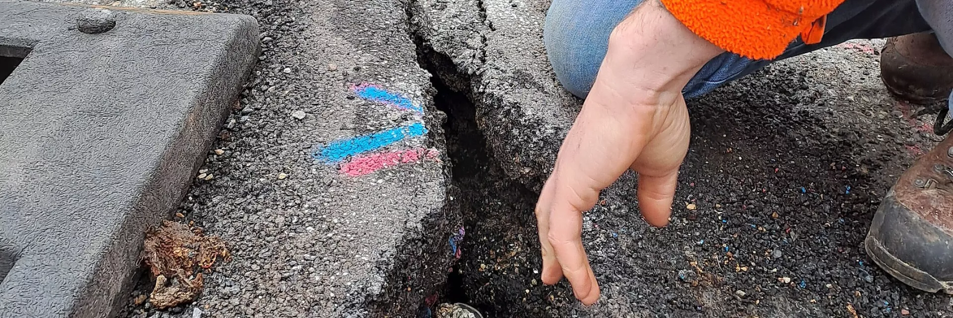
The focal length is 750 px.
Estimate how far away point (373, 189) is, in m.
0.60
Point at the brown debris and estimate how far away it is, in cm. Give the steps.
Position in the image: (179, 262)
Opposite edges: (160, 308), (193, 228)
Size in the image = √((193 - 160)² + (308 - 228)²) = 87 px
Real size ≈ 6.3 cm
Distance = focal length · real size / size in the image = 750 · 6.3 / 87 = 54.3 cm
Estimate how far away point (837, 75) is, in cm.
77.7
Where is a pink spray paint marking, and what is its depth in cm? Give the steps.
Position in the image: (385, 160)
Opposite edges: (341, 169), (437, 151)
Size in the image = √((437 - 341)² + (169 - 151)²) = 98 px
Real size ≈ 8.0 cm
Distance = focal length · real size / size in the image = 750 · 8.0 / 98 = 61.2 cm
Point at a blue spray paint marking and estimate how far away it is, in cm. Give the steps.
Position in the image: (366, 142)
Opposite edges: (311, 156), (425, 127)
Size in the image = √((425 - 311)² + (156 - 127)²) = 118 px
Real size ≈ 9.8 cm
Distance = focal length · real size / size in the image = 750 · 9.8 / 118 = 62.3 cm
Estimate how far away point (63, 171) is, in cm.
56.1
